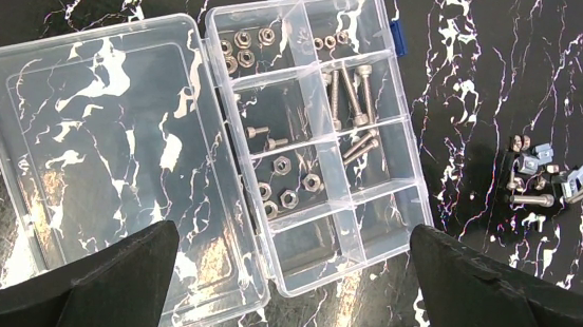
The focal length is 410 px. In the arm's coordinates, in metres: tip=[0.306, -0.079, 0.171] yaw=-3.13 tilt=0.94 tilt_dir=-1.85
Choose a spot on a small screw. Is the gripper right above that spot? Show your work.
Small screw: pixel (257, 132)
Going straight down, the gripper lands at: (213, 211)
Gap right in the picture ≈ 0.031 m
Gap up in the picture ≈ 0.060 m
Picture right, in the arm's axes = (cos(yaw), sin(yaw)) = (cos(-3.13), sin(-3.13)) = (-1.000, -0.012)
Picture up, in the arm's axes = (-sin(yaw), cos(yaw)) = (0.012, -1.000)
Move = gap right × picture right + gap up × picture up = 0.031 × (-1.000, -0.012) + 0.060 × (0.012, -1.000) = (-0.030, -0.060) m
Goal = tip + move = (0.306, -0.079) + (-0.030, -0.060) = (0.276, -0.139) m
Length of the move = √((-0.030)² + (-0.060)²) = 0.067 m
Lined up (within 0.02 m)? 0.067 ≥ 0.02, so no
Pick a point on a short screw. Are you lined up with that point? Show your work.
Short screw: pixel (374, 145)
Going straight down, the gripper lands at: (213, 211)
Gap right in the picture ≈ 0.132 m
Gap up in the picture ≈ 0.055 m
Picture right, in the arm's axes = (cos(yaw), sin(yaw)) = (cos(-3.13), sin(-3.13)) = (-1.000, -0.012)
Picture up, in the arm's axes = (-sin(yaw), cos(yaw)) = (0.012, -1.000)
Move = gap right × picture right + gap up × picture up = 0.132 × (-1.000, -0.012) + 0.055 × (0.012, -1.000) = (-0.131, -0.057) m
Goal = tip + move = (0.306, -0.079) + (-0.131, -0.057) = (0.175, -0.136) m
Length of the move = √((-0.131)² + (-0.057)²) = 0.143 m
Lined up (within 0.02 m)? 0.143 ≥ 0.02, so no
